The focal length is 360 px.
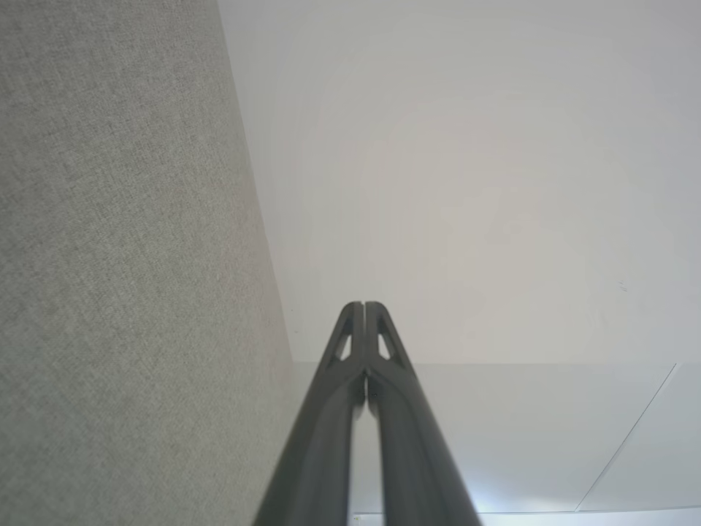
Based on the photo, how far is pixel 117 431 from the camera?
0.181 m

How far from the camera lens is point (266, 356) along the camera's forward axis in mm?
385

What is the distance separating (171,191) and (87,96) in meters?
0.071

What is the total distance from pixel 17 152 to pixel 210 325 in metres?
0.161

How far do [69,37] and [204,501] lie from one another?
284mm

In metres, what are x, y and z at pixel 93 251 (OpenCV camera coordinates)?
(-0.118, -0.005, 0.168)

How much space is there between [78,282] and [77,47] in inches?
4.12

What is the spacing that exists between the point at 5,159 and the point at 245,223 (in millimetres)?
214

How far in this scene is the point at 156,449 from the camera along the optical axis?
0.682ft

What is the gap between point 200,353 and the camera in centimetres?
25.3

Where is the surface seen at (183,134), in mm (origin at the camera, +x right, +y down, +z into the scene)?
(-111, -86, 240)

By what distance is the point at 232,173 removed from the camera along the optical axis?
12.62 inches

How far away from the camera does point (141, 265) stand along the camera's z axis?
0.198 m

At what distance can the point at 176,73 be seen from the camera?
0.773 feet

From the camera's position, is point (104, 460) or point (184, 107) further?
point (184, 107)

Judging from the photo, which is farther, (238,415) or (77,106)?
(238,415)

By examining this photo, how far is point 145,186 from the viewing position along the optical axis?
20.2 centimetres

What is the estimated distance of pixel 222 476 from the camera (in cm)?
27.6

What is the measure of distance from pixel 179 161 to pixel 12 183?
0.111 m

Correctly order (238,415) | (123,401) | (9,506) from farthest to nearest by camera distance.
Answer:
(238,415) → (123,401) → (9,506)

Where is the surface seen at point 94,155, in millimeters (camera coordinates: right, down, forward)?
(-119, -50, 167)

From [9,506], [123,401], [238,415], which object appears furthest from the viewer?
[238,415]

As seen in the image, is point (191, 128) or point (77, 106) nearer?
point (77, 106)
